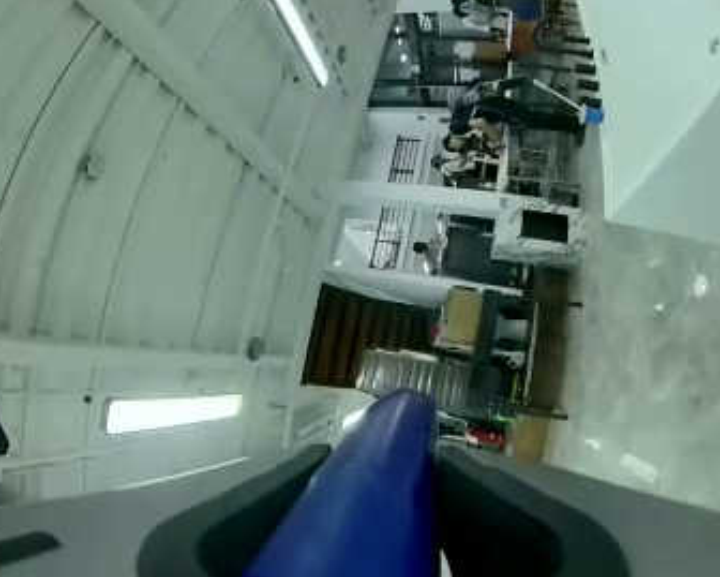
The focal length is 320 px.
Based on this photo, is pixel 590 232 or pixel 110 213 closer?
pixel 110 213

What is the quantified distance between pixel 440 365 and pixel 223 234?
240.7 centimetres

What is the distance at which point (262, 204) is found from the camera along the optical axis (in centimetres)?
287.1

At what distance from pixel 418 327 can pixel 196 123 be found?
3865 millimetres

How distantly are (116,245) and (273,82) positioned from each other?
6.492ft

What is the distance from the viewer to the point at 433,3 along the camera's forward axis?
4.419 metres

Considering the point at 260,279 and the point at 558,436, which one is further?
the point at 260,279

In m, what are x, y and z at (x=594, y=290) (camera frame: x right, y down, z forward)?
(1.773, 0.017, 2.099)

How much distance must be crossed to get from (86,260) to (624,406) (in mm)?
3033

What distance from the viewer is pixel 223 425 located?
2762mm

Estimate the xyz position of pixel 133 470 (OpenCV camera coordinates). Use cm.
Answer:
(-157.0, 124.2, 182.4)

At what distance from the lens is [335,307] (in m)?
4.246

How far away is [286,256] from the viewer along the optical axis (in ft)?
11.083

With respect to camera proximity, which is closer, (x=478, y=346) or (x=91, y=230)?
(x=91, y=230)

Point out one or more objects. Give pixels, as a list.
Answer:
- bathtub [701,82]

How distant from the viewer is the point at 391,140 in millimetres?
4995

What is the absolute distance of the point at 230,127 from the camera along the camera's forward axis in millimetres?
2143

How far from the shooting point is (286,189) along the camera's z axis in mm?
3029
